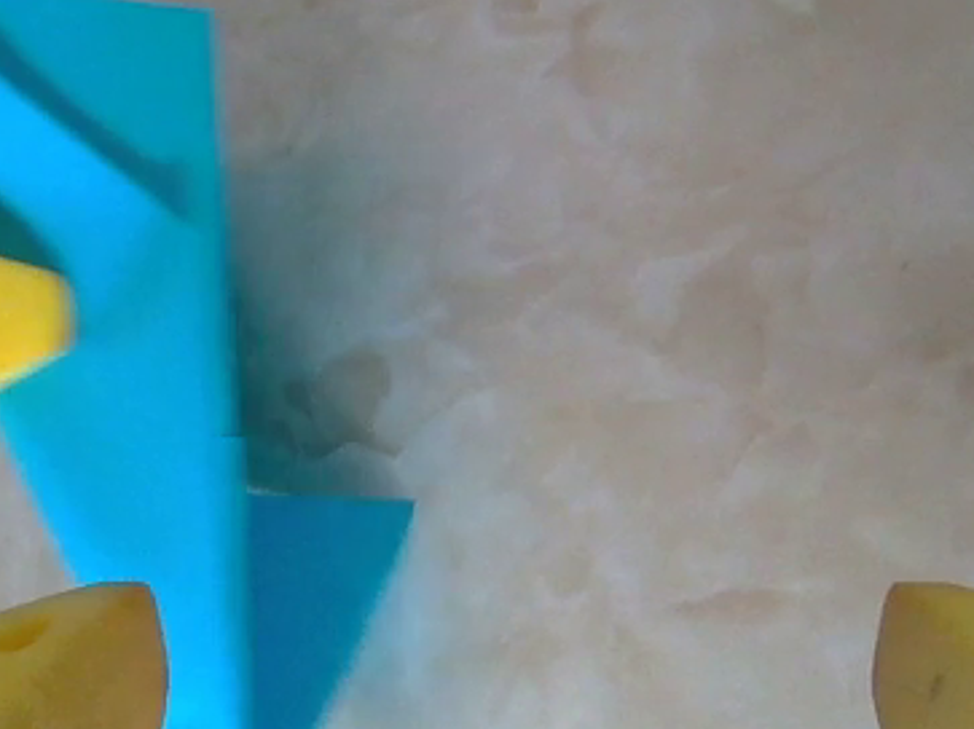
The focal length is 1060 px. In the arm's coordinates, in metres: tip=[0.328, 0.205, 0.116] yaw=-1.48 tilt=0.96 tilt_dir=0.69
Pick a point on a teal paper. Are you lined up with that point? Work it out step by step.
Teal paper: pixel (36, 127)
Spot straight below the gripper: (923, 594)
Error right in the image: about -0.133 m
Error up in the image: about 0.089 m
Image right, in the arm's axes = (cos(yaw), sin(yaw)) = (cos(-1.48), sin(-1.48)) = (0.091, -0.996)
Image up, in the arm's axes = (-sin(yaw), cos(yaw)) = (0.996, 0.091)
Move = error right * image right + error up * image up = -0.133 * (0.091, -0.996) + 0.089 * (0.996, 0.091) = (0.077, 0.141) m
Target = tip + move = (0.328, 0.205) + (0.077, 0.141) = (0.405, 0.346) m
Distance to move = sqrt(0.077^2 + 0.141^2) = 0.161 m
Lined up (within 0.02 m)? 0.161 >= 0.02, so no
